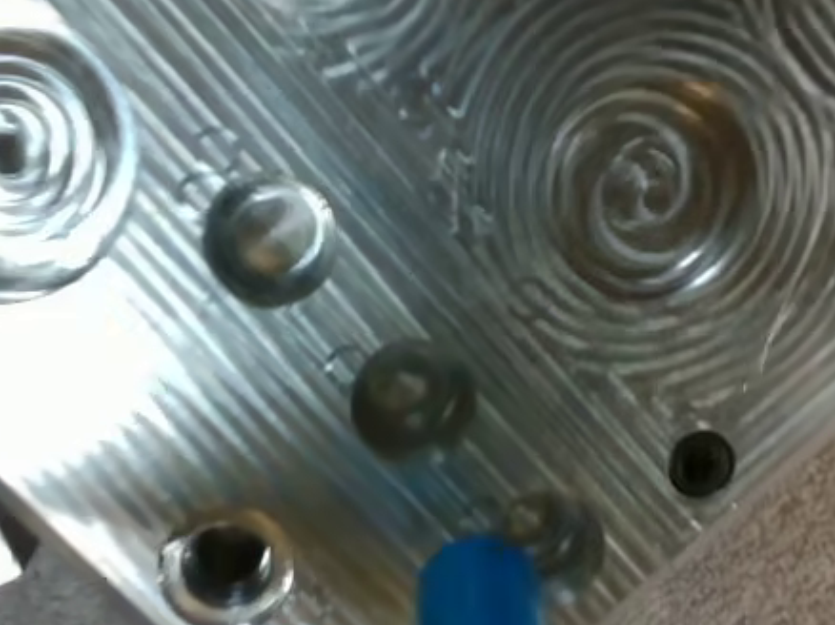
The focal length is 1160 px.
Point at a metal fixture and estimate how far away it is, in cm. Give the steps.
Location: (227, 572)
Opposite edges: (172, 605), (286, 539)
Size in the image = sqrt((286 - 172)^2 + (605 - 539)^2) = 132 px
Physical size ≈ 1.9 cm
Distance = focal length * physical size / size in the image = 1160 * 1.9 / 132 = 16.7 cm
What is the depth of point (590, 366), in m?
0.171
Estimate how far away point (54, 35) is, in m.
0.154
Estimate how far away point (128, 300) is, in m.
0.161
